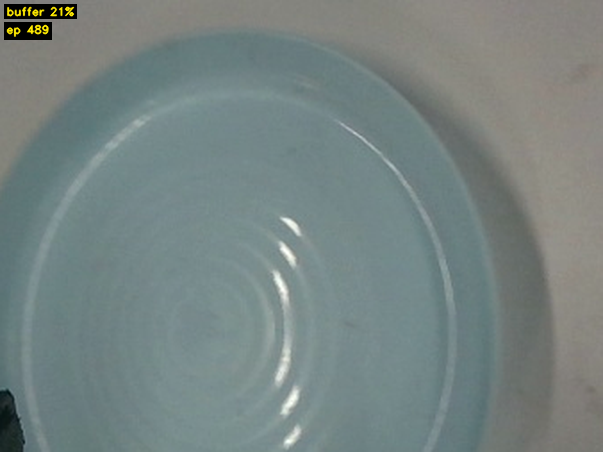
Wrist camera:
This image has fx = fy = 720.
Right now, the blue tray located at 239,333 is 0.123 meters from the gripper tips.
